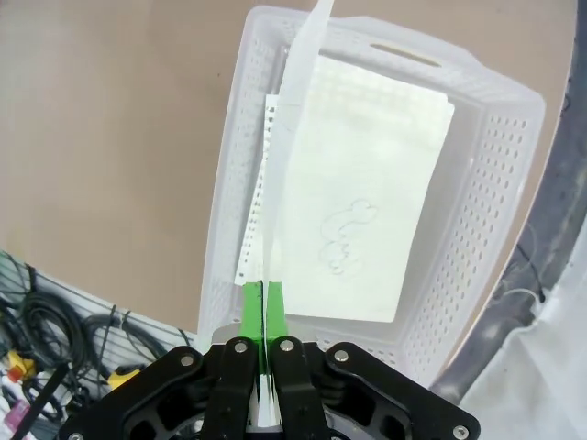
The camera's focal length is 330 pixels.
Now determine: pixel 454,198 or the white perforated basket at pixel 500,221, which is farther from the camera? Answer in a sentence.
Pixel 454,198 sits farther back.
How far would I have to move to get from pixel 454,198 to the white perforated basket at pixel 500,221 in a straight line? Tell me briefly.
Around 7.0 cm.
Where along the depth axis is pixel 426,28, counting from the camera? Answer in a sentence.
That's 23.3 cm.
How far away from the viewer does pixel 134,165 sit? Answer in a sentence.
It's roughly 29.9 cm from the lens.
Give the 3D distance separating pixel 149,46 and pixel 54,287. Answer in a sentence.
My estimate is 54.4 cm.
